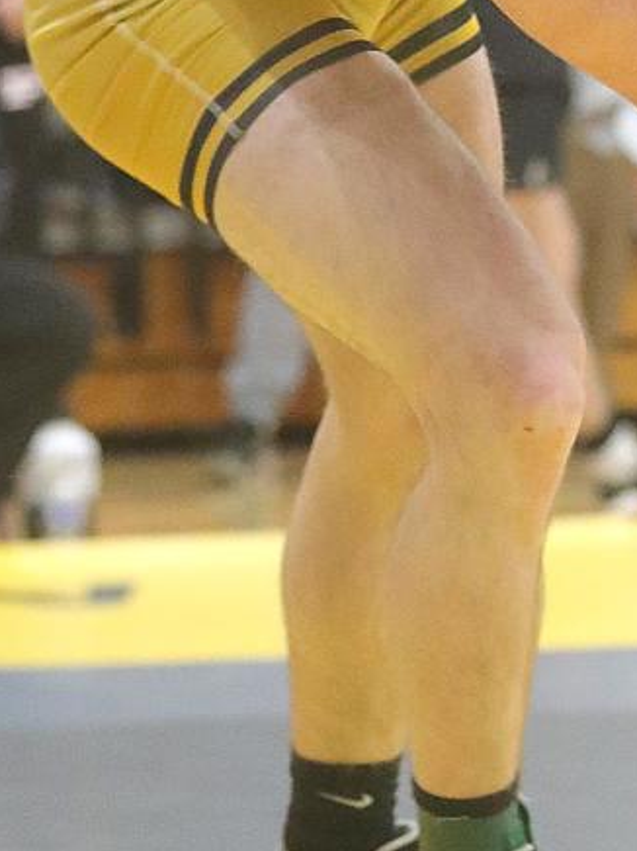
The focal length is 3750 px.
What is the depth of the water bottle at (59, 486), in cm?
705.1
